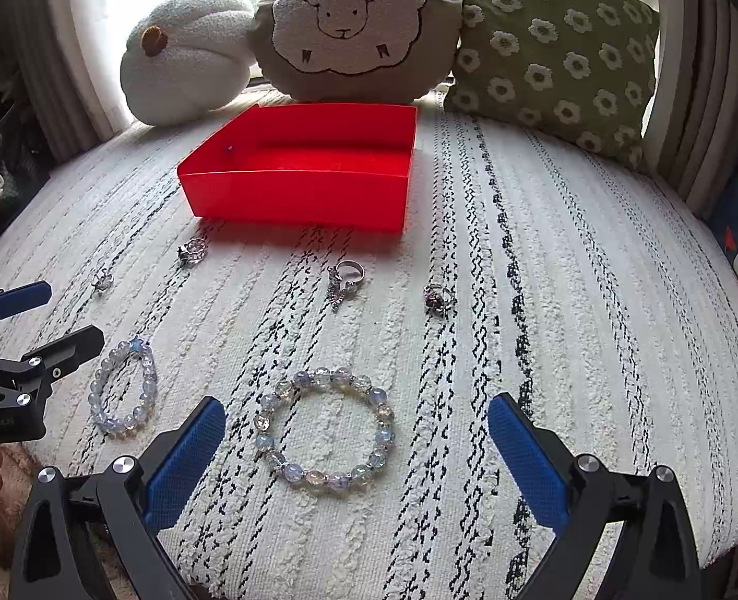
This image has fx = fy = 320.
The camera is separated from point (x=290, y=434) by 158 mm.
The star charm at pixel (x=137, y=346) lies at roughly 182 mm from the camera.
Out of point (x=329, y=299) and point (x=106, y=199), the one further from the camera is point (x=106, y=199).
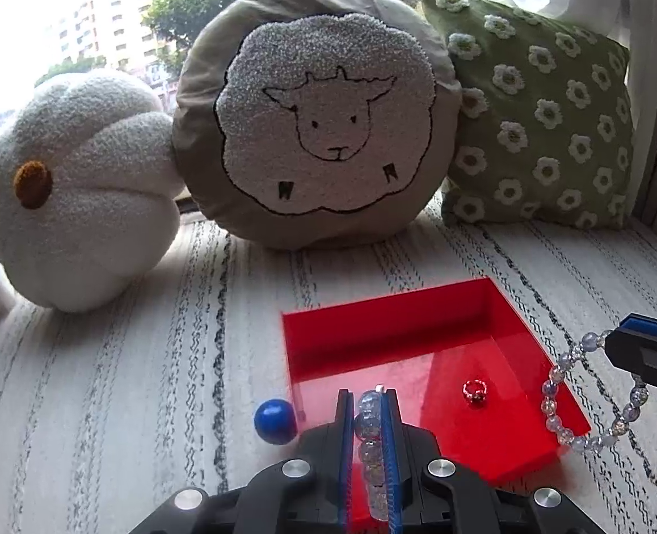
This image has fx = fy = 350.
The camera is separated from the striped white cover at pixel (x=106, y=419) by 276 mm.
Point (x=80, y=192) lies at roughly 325 mm from the camera.
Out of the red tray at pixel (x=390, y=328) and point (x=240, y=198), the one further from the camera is point (x=240, y=198).
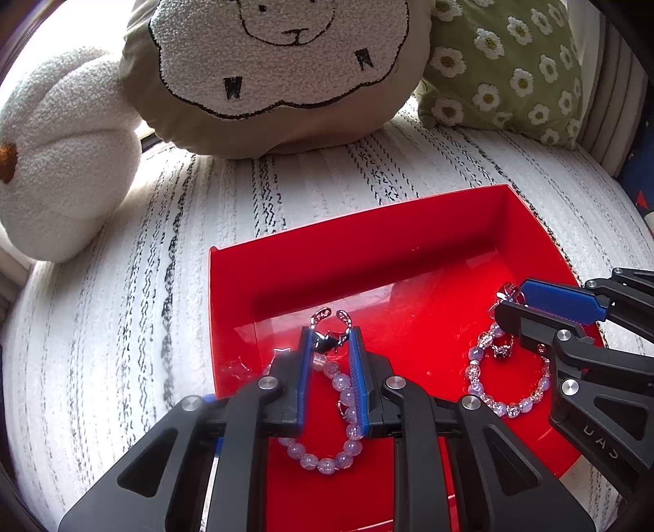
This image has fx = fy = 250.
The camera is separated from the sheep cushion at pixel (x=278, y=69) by 161 mm.
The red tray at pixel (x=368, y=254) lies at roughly 157 mm from the camera.
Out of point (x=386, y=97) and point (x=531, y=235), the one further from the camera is point (x=386, y=97).
